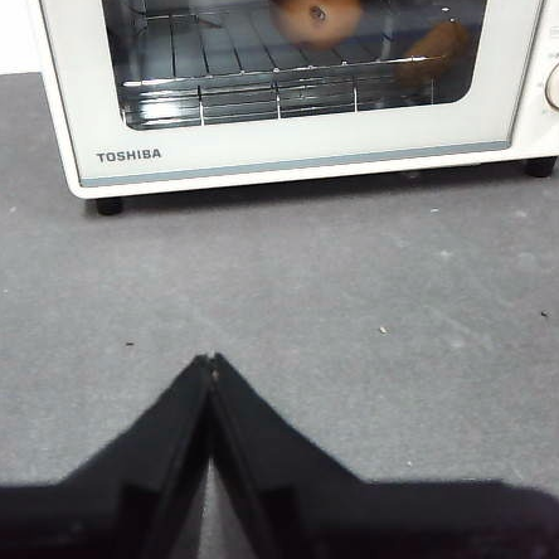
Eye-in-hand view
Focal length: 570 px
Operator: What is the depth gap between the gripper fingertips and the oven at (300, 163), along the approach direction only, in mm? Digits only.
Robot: 275
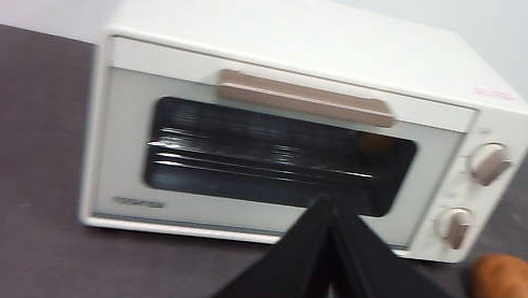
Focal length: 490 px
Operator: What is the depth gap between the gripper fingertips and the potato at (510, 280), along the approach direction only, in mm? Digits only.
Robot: 269
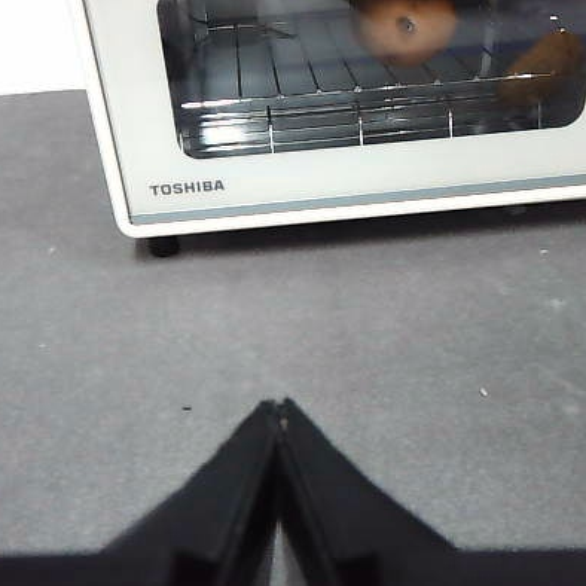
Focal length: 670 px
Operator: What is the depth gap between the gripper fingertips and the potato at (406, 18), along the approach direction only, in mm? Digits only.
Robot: 258
